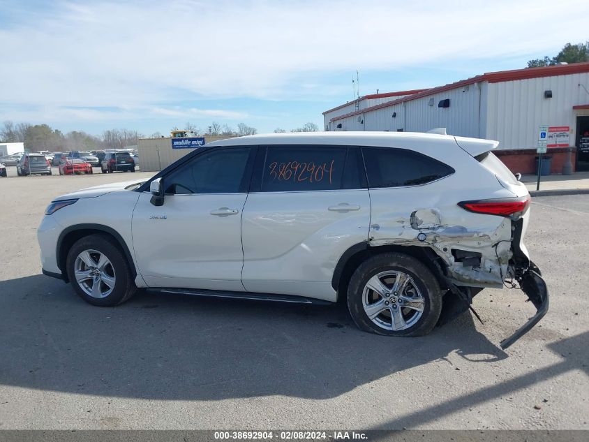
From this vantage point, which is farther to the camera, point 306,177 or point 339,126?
point 339,126

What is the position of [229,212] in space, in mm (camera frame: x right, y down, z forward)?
(-639, -83, 4902)

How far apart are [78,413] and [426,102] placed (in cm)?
2348

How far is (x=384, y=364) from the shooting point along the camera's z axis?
4.11 meters

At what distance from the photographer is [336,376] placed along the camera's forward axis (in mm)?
3930

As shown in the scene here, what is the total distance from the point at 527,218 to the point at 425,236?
0.97 metres

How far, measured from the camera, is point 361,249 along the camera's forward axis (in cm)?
456

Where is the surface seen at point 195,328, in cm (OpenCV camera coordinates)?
(-99, 107, 494)

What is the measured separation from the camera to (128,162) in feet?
130

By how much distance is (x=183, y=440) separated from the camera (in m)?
3.13

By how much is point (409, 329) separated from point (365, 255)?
2.61 feet

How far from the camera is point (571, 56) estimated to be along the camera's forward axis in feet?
152

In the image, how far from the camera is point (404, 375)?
3930mm

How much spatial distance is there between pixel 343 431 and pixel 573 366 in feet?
6.90

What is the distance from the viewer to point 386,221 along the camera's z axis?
4.50 metres

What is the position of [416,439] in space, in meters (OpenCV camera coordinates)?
(0.77, 1.38, 3.13)

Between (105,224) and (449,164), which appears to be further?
(105,224)

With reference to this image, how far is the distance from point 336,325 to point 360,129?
105ft

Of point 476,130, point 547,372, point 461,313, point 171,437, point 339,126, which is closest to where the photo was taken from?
point 171,437

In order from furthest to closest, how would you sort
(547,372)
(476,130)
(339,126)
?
(339,126), (476,130), (547,372)

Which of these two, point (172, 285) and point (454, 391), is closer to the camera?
point (454, 391)

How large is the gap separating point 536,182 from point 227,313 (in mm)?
15579

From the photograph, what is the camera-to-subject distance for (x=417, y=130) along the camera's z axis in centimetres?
2504
